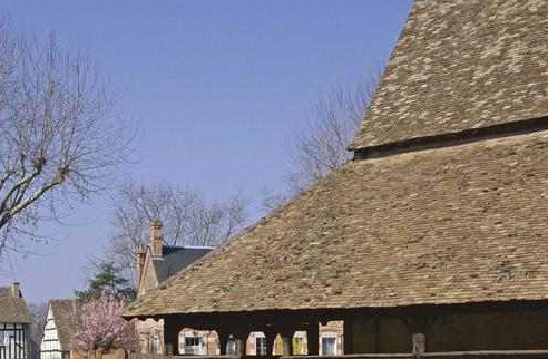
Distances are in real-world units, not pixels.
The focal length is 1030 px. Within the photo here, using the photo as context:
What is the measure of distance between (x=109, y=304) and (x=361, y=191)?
125 ft

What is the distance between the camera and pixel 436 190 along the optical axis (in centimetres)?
2050

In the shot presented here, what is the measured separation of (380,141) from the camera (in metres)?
23.0

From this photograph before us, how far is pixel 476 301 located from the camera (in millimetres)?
16516

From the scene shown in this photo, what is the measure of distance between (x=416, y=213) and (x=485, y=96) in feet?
13.1

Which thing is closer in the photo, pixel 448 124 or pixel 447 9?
pixel 448 124

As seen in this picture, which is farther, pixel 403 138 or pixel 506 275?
pixel 403 138

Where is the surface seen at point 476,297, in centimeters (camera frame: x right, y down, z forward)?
(326, 190, 1658)

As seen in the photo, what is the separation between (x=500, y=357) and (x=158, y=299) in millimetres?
7093

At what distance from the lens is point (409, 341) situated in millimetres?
22071

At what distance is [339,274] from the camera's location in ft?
62.1

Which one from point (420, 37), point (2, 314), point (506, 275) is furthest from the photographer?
point (2, 314)

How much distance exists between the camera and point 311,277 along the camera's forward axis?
19.2 meters

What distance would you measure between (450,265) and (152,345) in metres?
38.4

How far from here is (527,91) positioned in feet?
71.3

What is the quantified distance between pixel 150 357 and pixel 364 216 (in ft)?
53.9

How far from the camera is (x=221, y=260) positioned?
21532 mm

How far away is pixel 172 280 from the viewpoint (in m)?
21.7

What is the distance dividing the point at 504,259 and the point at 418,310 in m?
1.72

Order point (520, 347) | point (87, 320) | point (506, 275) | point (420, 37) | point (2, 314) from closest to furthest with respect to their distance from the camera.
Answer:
point (506, 275) → point (520, 347) → point (420, 37) → point (87, 320) → point (2, 314)

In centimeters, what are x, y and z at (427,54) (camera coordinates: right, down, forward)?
(375, -307, 2536)

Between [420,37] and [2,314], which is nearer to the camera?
[420,37]

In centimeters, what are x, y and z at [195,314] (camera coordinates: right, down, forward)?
(-156, 269, 2033)
